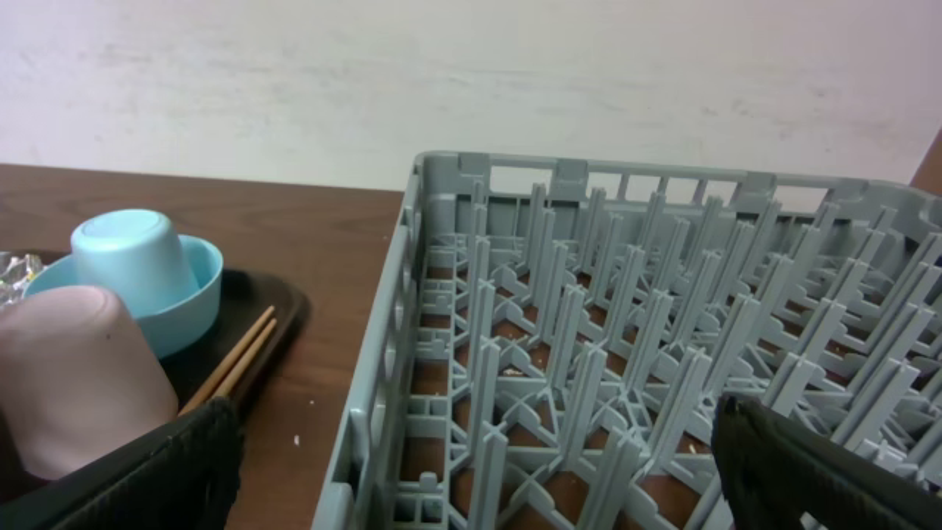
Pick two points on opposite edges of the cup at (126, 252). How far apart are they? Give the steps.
Actual size ~ 7.4 cm
Endpoints: (109, 212), (151, 313)
Size in the image = sqrt((151 - 109)**2 + (313 - 212)**2) = 109 px
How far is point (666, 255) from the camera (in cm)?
38.4
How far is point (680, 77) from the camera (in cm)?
51.1
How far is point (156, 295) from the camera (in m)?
0.31
